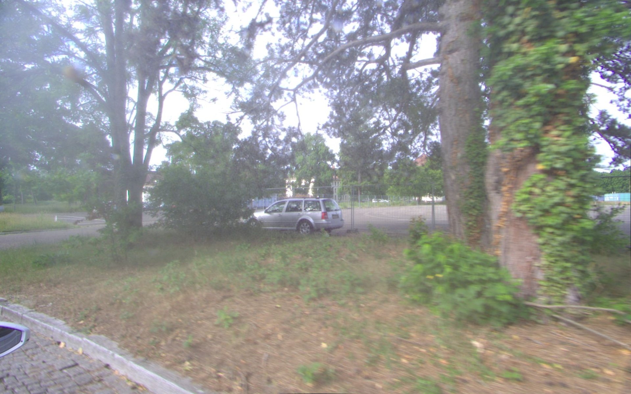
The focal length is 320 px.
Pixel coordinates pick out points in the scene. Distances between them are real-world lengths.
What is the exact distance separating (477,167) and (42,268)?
8.04 metres

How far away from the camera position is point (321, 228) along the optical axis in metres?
10.9

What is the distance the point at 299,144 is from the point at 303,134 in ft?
1.53

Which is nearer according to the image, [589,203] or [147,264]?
[589,203]

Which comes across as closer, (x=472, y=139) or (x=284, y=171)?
(x=472, y=139)

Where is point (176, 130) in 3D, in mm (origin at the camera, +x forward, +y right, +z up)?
(11394, -4906, 2450)

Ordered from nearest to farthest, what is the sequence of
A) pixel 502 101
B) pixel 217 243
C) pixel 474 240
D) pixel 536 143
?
pixel 536 143
pixel 502 101
pixel 474 240
pixel 217 243

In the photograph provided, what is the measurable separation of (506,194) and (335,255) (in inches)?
152

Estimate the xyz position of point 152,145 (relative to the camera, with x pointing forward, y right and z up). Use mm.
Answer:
(10385, -5266, 1786)

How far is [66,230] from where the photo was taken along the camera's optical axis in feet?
53.6

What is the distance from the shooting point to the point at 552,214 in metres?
2.82

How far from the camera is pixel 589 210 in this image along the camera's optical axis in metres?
2.87

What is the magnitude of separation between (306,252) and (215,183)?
4.76 meters

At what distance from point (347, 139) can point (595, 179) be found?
8.66 meters

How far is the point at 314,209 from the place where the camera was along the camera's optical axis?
12110 mm

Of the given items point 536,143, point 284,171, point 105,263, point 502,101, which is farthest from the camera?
point 284,171

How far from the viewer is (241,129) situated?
29.3ft

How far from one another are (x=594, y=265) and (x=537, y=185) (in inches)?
34.0

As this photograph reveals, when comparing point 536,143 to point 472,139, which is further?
point 472,139

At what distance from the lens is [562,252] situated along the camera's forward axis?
2.78 meters

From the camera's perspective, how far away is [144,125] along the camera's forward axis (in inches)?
386

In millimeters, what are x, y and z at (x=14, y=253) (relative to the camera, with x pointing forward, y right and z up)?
(7381, -6881, -1114)

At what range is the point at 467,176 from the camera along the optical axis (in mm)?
5182
